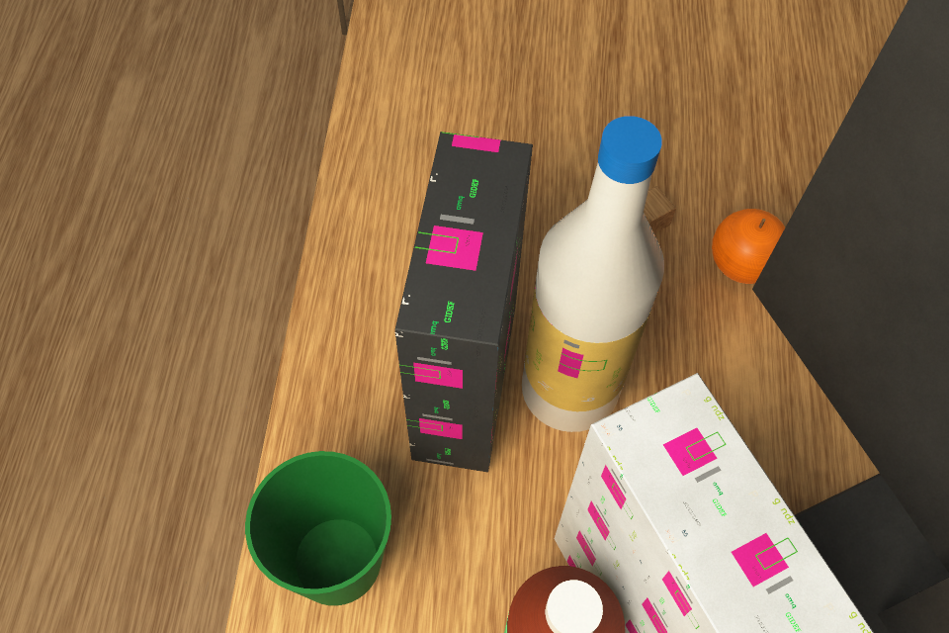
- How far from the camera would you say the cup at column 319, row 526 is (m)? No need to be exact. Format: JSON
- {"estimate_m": 0.68}
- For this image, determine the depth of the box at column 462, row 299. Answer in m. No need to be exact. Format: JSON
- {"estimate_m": 0.53}
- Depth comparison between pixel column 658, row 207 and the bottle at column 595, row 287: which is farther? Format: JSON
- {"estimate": "pixel column 658, row 207"}
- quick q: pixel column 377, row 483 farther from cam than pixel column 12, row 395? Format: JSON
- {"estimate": false}
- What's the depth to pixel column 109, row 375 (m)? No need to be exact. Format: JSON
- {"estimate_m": 1.56}
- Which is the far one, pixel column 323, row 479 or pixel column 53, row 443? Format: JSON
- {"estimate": "pixel column 53, row 443"}
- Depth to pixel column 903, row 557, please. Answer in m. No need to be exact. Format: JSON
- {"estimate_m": 0.67}
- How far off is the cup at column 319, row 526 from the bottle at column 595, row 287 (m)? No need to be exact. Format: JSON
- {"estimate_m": 0.28}
